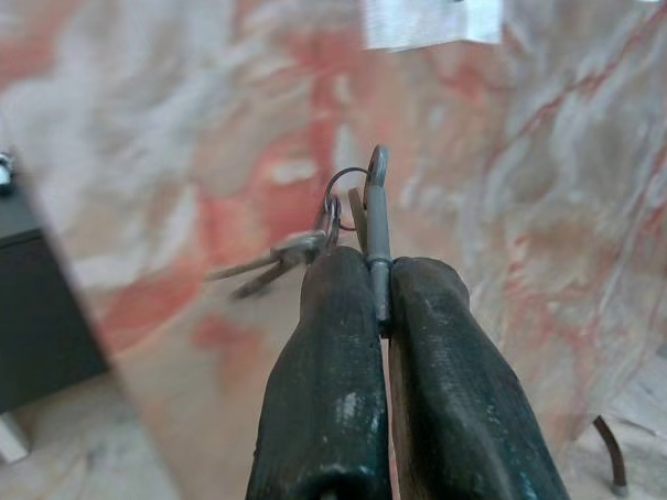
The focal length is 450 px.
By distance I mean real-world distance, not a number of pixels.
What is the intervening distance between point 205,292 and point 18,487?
3.568 ft

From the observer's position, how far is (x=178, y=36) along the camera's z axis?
6.19 inches

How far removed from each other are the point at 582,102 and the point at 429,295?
1.117ft

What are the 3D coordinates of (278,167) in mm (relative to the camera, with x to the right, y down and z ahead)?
(-24, -36, 199)

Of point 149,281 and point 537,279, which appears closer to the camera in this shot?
point 149,281

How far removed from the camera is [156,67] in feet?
0.51

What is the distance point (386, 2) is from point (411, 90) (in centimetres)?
4.4

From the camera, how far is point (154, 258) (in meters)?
0.18

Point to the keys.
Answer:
(356, 219)

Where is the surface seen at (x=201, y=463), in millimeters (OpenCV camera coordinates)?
(-68, 110, 232)

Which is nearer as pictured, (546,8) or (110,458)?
(546,8)

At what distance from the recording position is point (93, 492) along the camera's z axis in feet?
3.04

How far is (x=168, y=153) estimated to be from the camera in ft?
0.56

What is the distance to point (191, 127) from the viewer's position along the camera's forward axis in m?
0.17

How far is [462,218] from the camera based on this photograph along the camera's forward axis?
296mm

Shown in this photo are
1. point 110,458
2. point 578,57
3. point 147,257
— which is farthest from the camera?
point 110,458

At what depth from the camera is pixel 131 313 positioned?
0.18 m

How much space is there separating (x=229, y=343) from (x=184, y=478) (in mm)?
77
